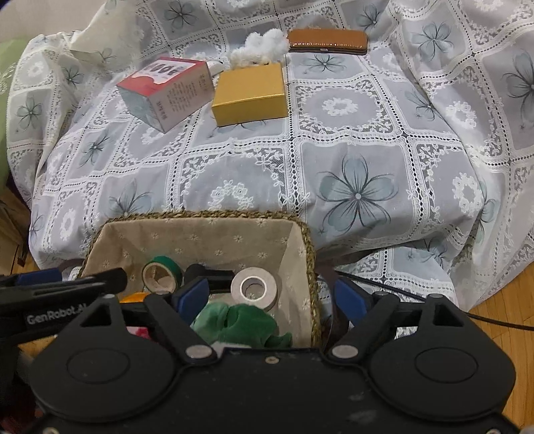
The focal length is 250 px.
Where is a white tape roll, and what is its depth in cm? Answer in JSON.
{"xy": [255, 287], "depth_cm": 27.4}
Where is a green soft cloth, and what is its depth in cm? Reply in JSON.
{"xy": [240, 322], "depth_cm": 18.9}
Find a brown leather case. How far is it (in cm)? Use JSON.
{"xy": [329, 40], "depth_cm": 35.7}
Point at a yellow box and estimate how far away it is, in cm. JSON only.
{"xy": [250, 95], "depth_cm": 25.8}
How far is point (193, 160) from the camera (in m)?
0.251
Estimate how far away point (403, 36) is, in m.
0.272
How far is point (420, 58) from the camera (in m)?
0.258
